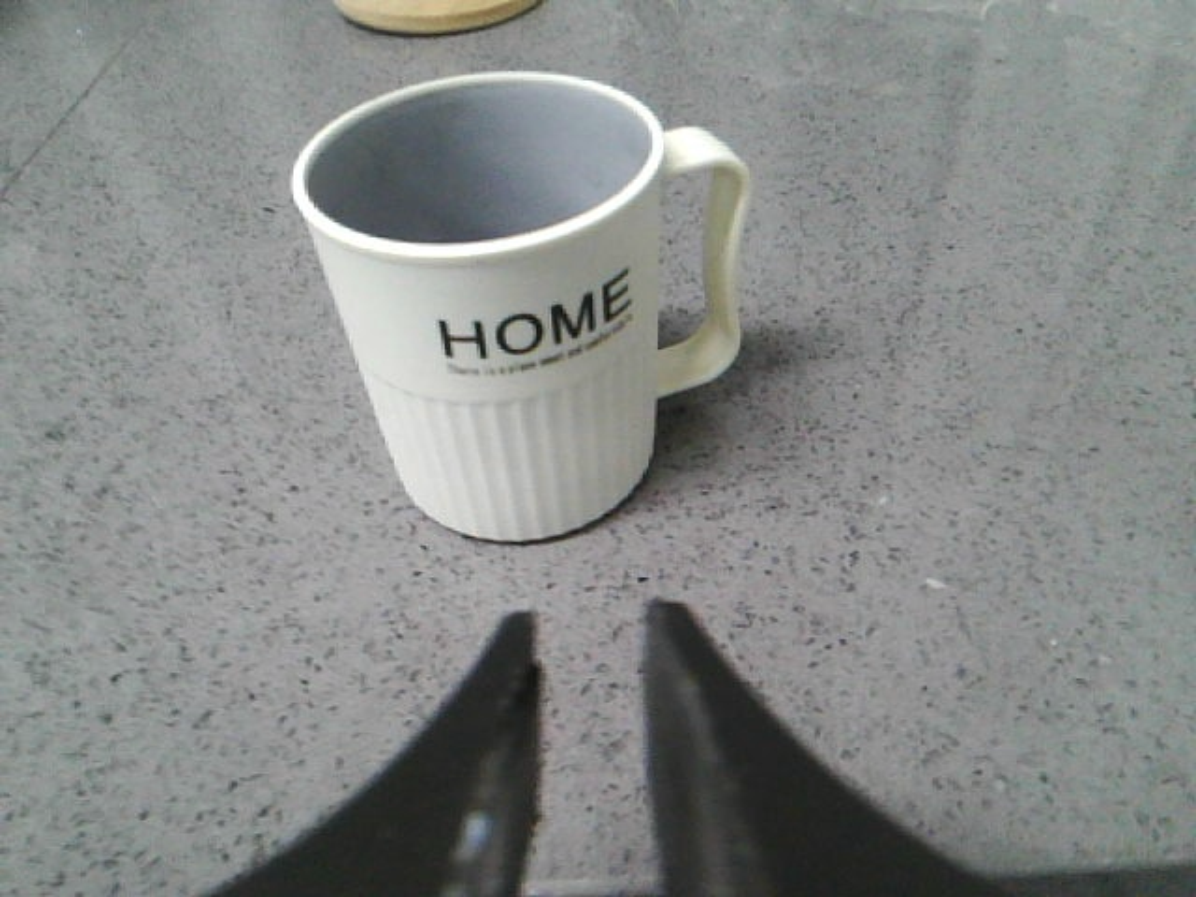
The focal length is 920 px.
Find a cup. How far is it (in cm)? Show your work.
Pixel: (479, 210)
Opposite edges: (479, 75), (633, 486)
Size in pixels = sqrt((633 - 479)^2 + (486 - 75)^2) = 439 px
Real size ≈ 11.4 cm
Distance from the camera = focal length * real size / size in pixels = 920 * 11.4 / 439 = 23.9 cm
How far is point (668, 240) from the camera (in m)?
0.349
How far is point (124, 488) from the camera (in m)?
0.272
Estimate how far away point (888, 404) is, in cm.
28.0
